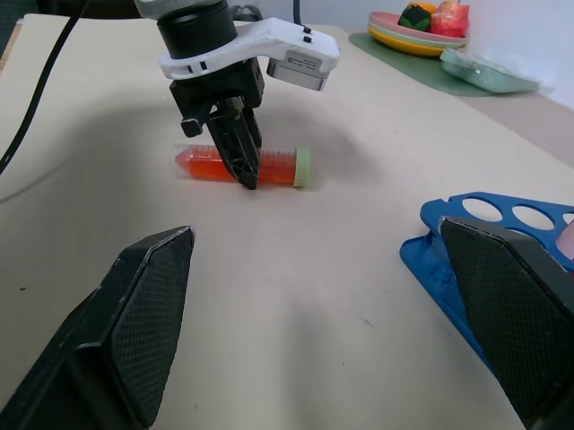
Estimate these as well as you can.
Input: closer one? the surface at (305, 365) / the surface at (487, 289)
(A) the surface at (487, 289)
(B) the surface at (305, 365)
Output: A
Input: So is the surface at (511, 258) further from the camera than 6 inches, would you say?
(A) No
(B) Yes
Output: A
Input: Find the distance between the surface at (302, 374) and the camera.
(A) 15.8 inches
(B) 7.3 inches
(C) 10.7 inches
Output: B
Input: I need the actual distance from the surface at (369, 263) to the surface at (209, 47), not the on-screen one.
(A) 7.1 inches
(B) 13.2 inches
(C) 3.8 inches
(D) 2.0 inches
Output: A
Input: What distance separates the surface at (305, 365) from the surface at (487, 289)?
(A) 13.7 inches
(B) 5.2 inches
(C) 8.4 inches
(D) 3.2 inches
Output: B
Input: What distance separates the surface at (209, 47) from the camera?
(A) 8.7 inches
(B) 15.7 inches
Output: A
